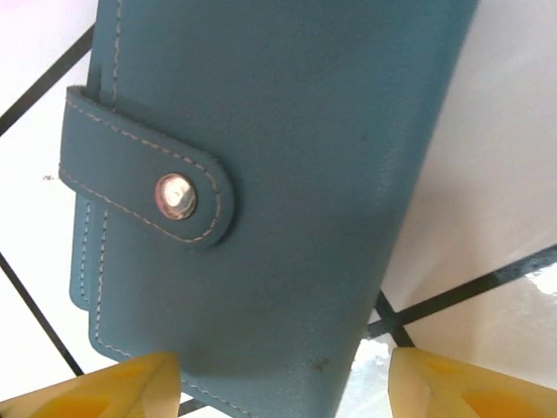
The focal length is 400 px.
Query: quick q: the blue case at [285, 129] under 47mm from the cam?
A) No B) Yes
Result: A
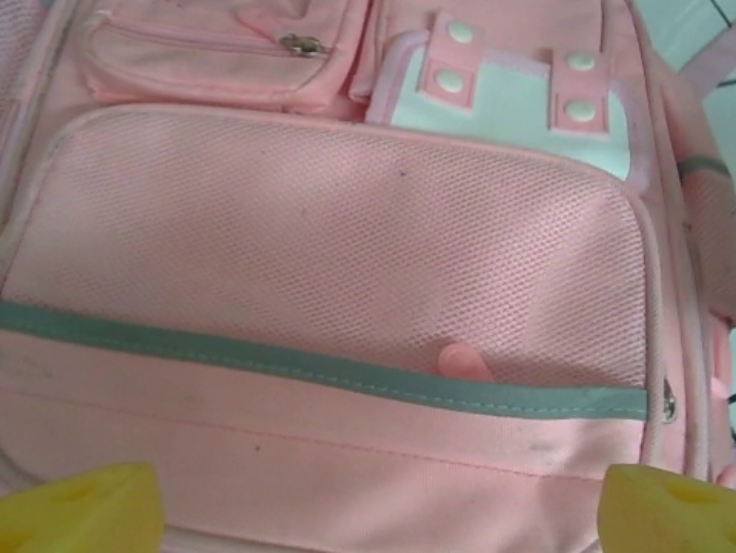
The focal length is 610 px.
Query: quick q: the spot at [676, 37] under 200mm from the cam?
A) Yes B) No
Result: B
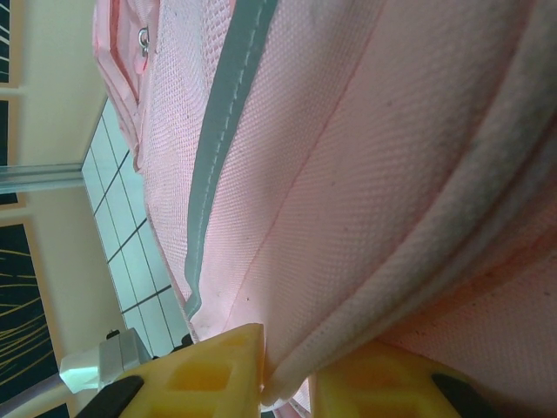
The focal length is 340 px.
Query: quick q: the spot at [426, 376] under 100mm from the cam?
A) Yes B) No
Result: A
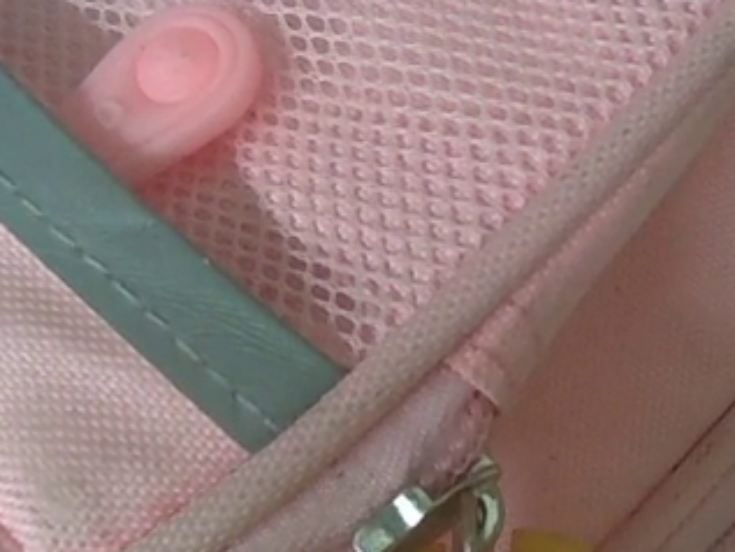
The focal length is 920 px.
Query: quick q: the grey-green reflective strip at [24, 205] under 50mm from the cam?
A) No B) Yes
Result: A
